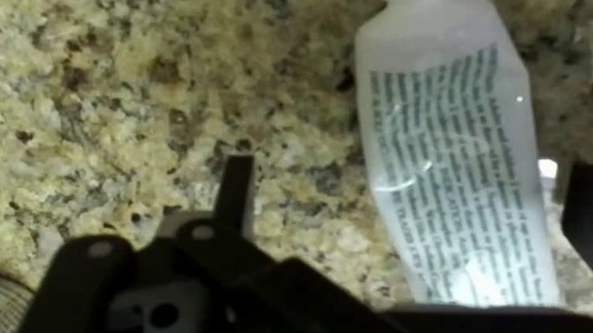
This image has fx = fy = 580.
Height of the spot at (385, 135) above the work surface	20 mm
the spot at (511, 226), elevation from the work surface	21 mm
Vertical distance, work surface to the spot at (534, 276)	20 mm
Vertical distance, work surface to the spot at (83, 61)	0 mm
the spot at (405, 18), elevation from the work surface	15 mm
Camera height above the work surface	169 mm
